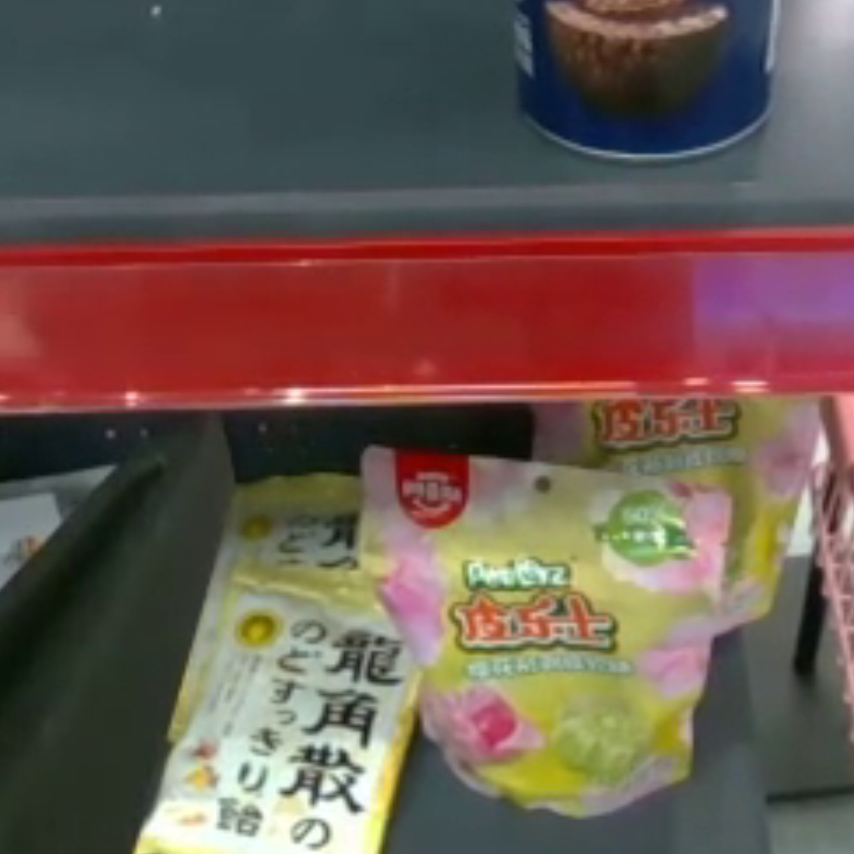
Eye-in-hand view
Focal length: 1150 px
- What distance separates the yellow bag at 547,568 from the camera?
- approximately 21.1 in
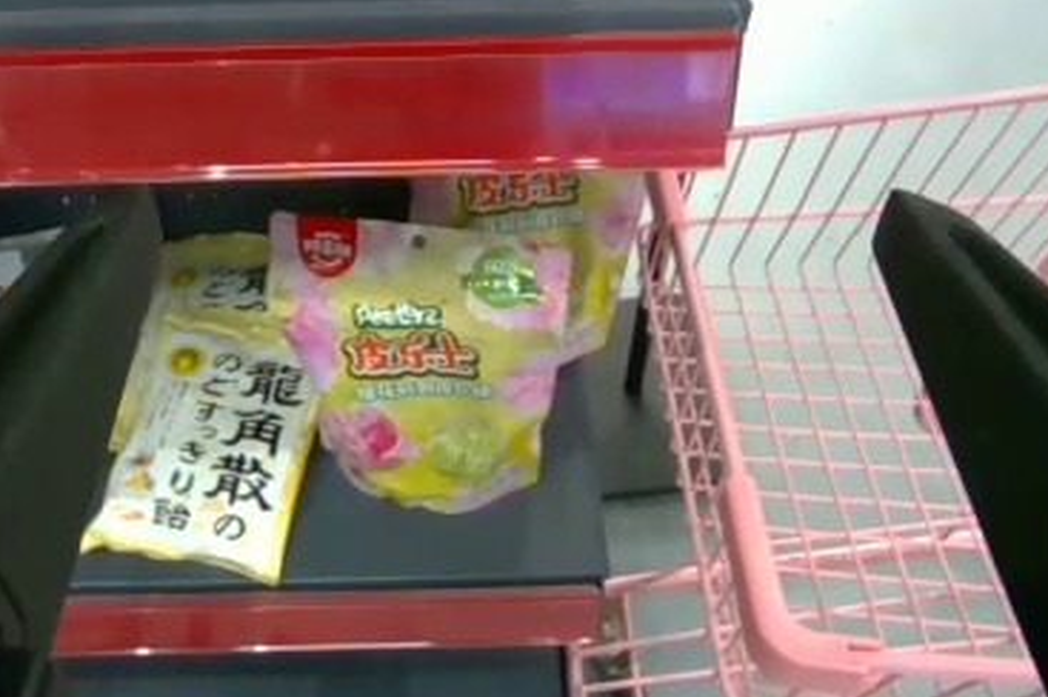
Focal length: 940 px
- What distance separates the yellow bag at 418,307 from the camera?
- approximately 21.0 in
